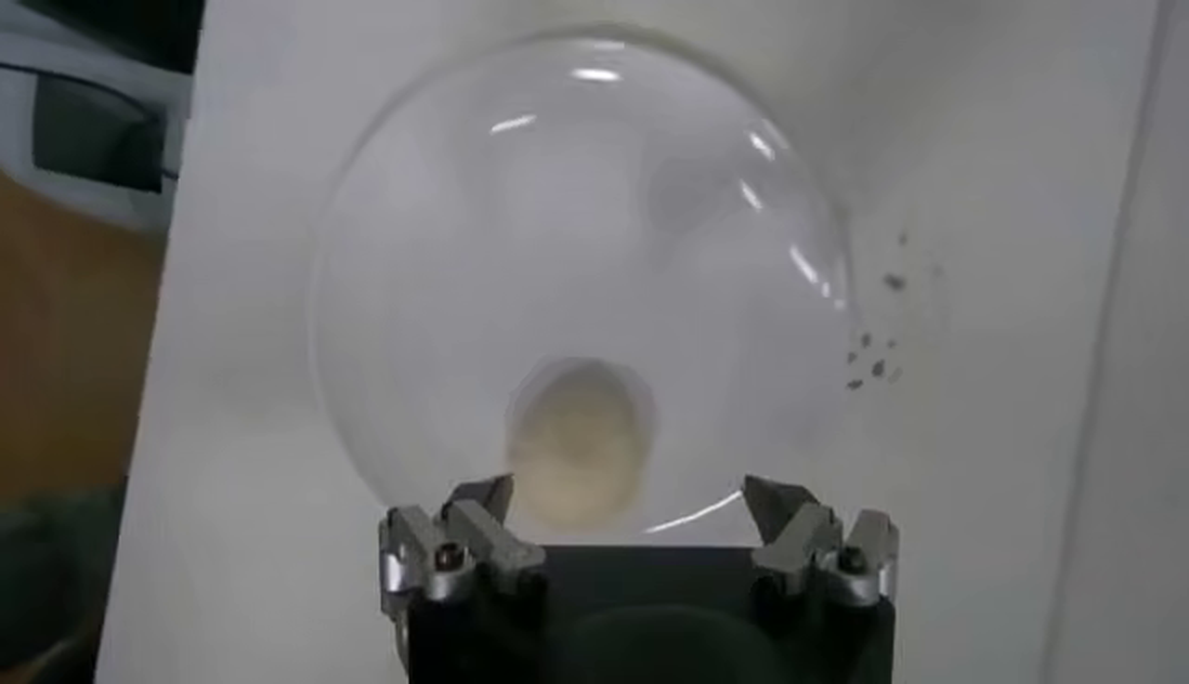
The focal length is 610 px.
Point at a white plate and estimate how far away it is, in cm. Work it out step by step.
Position in the image: (580, 212)
Edge pixels: (316, 277), (846, 302)
Span in the image = √((846 − 316)² + (302 − 277)²) = 531 px
Real span ≈ 31.9 cm
Depth = focal length × real span ÷ span in the image = 610 × 31.9 ÷ 531 = 36.6 cm
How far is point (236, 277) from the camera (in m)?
0.356
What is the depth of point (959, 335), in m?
0.392
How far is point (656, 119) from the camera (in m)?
0.359
